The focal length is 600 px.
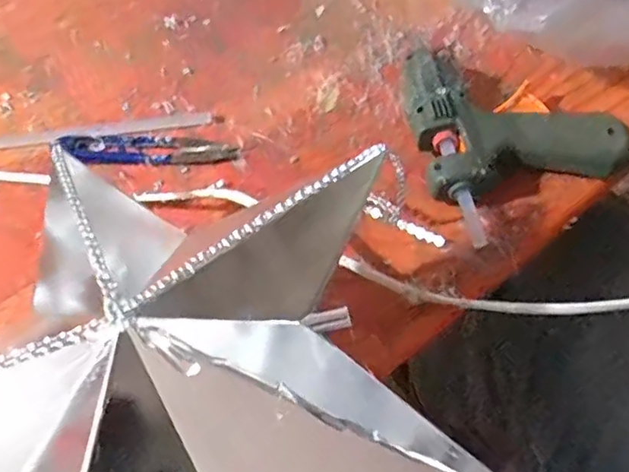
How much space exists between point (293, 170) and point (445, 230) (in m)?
0.10

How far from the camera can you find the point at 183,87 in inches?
16.03

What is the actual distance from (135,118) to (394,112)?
0.17m

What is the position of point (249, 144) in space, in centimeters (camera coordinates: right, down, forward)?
(-4.1, -5.7, 37.3)

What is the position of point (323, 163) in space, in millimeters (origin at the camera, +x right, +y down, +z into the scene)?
(6, -44, 361)

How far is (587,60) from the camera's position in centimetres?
37.1

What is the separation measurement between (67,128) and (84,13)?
12.2 centimetres

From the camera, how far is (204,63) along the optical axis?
41.9cm

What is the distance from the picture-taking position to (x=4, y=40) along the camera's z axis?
44.9 cm

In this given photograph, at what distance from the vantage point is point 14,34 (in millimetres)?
451

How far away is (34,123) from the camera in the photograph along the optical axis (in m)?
0.40

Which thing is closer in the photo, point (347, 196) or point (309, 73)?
point (347, 196)

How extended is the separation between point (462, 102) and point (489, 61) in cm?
7.1

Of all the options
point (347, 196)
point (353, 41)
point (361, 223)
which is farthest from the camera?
point (353, 41)

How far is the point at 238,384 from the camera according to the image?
0.628 feet

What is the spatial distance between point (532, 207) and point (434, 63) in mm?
103

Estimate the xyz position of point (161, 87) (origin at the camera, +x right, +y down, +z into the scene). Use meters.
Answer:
(-0.105, -0.102, 0.409)

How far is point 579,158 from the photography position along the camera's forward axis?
1.093ft

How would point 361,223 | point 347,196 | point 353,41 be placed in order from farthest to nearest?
1. point 353,41
2. point 361,223
3. point 347,196

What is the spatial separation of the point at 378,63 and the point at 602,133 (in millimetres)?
149

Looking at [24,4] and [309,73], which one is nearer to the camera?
[309,73]

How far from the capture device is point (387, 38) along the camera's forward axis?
0.42 m

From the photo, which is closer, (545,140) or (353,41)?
(545,140)
